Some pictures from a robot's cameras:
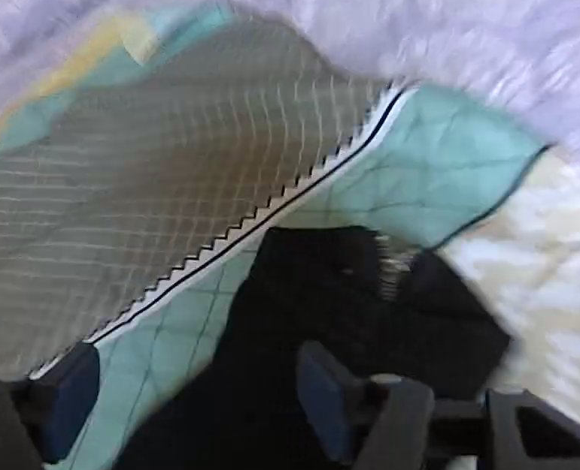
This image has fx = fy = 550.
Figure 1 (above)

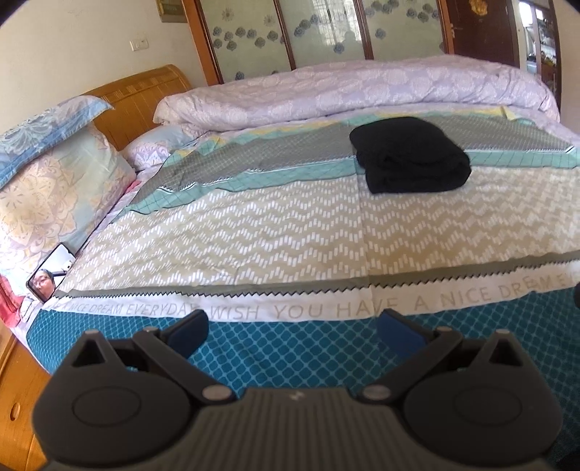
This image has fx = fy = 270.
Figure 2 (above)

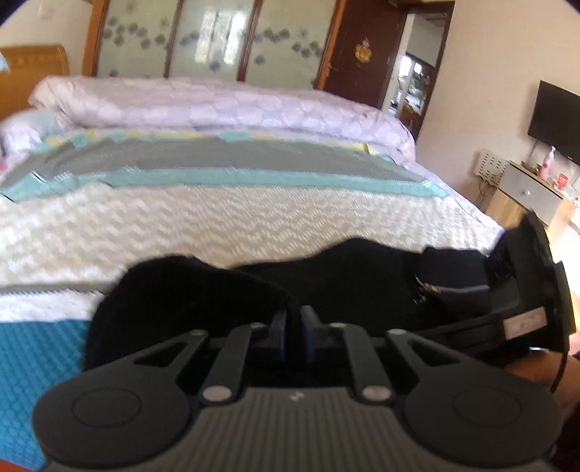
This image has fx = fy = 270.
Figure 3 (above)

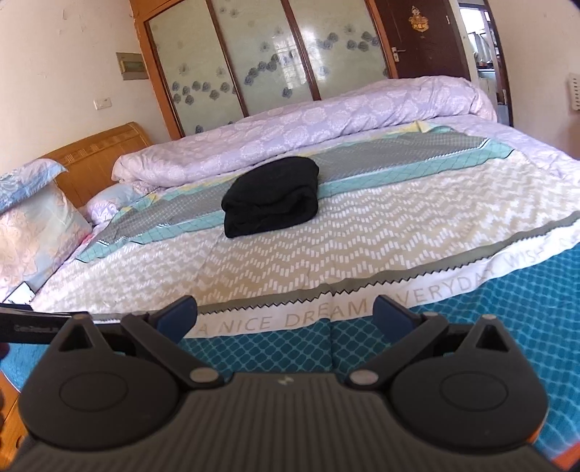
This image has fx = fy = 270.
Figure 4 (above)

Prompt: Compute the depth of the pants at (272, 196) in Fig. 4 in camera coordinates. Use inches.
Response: ~18.0 inches.

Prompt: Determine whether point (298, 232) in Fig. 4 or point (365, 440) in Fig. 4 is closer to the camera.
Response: Point (365, 440) in Fig. 4.

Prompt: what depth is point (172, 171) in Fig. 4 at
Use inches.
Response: ~45.1 inches.

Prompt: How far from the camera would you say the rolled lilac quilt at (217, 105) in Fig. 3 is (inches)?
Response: ~36.3 inches.

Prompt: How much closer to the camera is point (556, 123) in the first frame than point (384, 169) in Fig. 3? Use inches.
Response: 21.5 inches.

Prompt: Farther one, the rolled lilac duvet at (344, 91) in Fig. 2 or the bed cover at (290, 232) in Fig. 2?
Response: The rolled lilac duvet.

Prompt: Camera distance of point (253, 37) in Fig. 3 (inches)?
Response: ~65.1 inches.

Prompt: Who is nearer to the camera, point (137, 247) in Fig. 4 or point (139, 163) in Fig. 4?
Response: Point (137, 247) in Fig. 4.

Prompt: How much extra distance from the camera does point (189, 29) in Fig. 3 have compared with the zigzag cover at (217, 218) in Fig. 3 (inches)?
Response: ~41.6 inches.

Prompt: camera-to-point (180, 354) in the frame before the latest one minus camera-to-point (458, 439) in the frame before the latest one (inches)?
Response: ~1.4 inches.

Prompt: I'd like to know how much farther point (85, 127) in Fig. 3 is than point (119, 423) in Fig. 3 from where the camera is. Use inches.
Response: ~26.8 inches.

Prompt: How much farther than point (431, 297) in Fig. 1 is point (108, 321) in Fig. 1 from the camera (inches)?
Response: ~2.3 inches.

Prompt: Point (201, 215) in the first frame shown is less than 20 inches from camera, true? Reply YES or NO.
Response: YES.

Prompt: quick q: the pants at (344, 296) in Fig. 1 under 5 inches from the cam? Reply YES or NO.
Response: NO.

